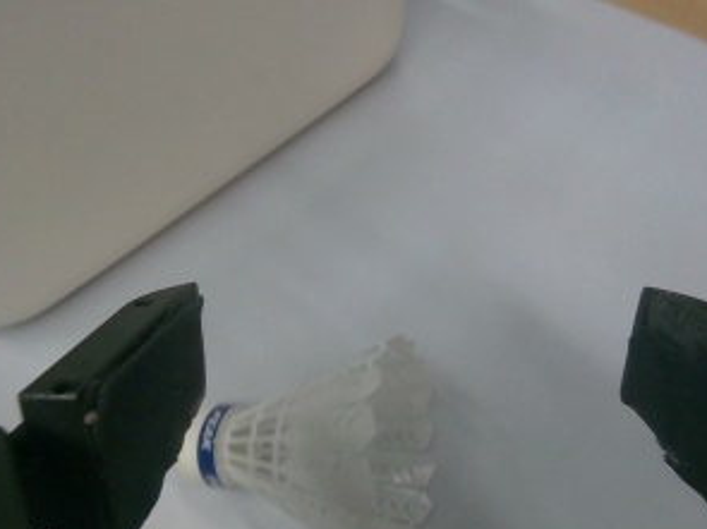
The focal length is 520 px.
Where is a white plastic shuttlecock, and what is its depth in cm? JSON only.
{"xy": [324, 448], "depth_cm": 12.6}
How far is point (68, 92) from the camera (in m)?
0.150
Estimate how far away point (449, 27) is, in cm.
28.5
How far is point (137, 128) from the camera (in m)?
0.175
